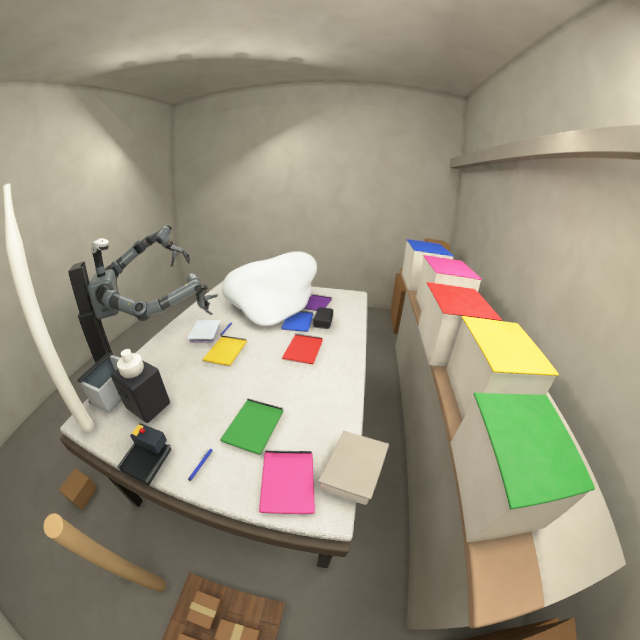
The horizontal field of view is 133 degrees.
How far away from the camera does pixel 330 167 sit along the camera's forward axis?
3012 millimetres

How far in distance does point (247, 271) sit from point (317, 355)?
0.888 m

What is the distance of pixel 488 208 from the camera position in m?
2.099

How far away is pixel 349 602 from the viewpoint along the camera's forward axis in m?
0.825

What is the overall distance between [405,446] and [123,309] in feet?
6.565

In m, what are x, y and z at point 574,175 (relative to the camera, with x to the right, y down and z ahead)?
(1.404, -0.797, 0.897)

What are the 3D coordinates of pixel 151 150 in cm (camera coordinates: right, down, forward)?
(-226.1, -227.5, 271.3)

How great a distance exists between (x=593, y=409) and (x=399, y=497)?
3.940 ft

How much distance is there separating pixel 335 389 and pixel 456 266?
1060 millimetres

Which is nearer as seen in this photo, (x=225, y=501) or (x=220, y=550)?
(x=225, y=501)

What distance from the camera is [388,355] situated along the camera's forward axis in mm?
2763

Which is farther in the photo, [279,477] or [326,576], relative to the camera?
[326,576]

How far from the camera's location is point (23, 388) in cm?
141.3

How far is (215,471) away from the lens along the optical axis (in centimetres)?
79.4

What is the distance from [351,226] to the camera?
332.2 cm

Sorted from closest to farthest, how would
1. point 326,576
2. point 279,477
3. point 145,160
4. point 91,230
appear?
1. point 279,477
2. point 326,576
3. point 91,230
4. point 145,160

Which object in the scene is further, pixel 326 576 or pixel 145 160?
pixel 145 160

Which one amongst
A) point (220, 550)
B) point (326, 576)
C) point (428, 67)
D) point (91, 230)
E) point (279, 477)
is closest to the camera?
point (279, 477)

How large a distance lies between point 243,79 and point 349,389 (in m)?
3.517

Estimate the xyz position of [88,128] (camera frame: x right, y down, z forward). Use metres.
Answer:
(-2.425, -2.006, 1.633)

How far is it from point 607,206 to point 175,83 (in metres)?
4.002

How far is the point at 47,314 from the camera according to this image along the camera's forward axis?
1725mm

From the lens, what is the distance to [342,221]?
331.1 cm
